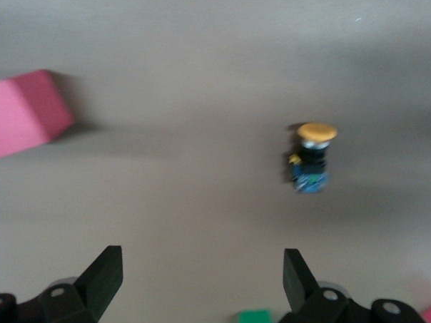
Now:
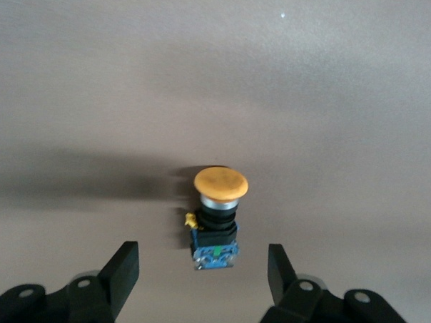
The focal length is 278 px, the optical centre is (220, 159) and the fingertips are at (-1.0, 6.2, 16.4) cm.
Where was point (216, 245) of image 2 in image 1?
[311, 175]
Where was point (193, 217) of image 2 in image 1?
[296, 156]
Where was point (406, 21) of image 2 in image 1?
out of view
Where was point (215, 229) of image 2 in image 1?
[312, 163]
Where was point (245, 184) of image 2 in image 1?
[334, 131]
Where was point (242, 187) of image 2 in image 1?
[331, 133]
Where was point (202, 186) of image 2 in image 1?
[305, 133]
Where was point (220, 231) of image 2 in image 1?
[315, 164]
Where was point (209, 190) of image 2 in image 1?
[310, 135]
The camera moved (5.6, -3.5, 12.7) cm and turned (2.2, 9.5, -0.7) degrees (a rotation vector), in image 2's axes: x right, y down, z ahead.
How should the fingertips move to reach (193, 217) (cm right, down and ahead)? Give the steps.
Match in image 1: (296, 156)
Lens distortion: small
Without the rotation = (296, 156) rotated by (-2.2, -9.5, 0.7) degrees = (248, 167)
Disparity in x = 248 - 193 = 55 px
Pixels from centre = 248 - 220 = 28 px
Depth = (focal length * move right - pixels from centre * move ahead) / disparity = (278 * 5.6 - 28 * 12.7) / 55 = (1556.8 - 355.6) / 55 = 1201.2 / 55 = 21.8 cm
Right of the camera = (x - centre x) * depth / focal length = (193 - 220) * 21.8 / 278 = -2.1 cm
Down from the camera = (y - centre y) * depth / focal length = (217 - 159) * 21.8 / 278 = 4.5 cm
Offset = (right, down, depth) - fingertips = (-2.1, 4.5, 21.8) - (-1.0, 6.2, 16.4) = (-1.1, -1.7, 5.4) cm
Would closing now pinch that exact spot? no
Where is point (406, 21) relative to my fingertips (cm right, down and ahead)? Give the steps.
Match in image 1: out of view, so can't triangulate
Depth by eye ≈ 19.7 cm
Right of the camera ≈ 13.3 cm
Down from the camera ≈ -9.9 cm
Offset = (right, down, depth) - fingertips = (13.3, -9.9, 19.7) - (-1.0, 6.2, 16.4) = (14.3, -16.1, 3.3) cm
Would closing now pinch that exact spot? no
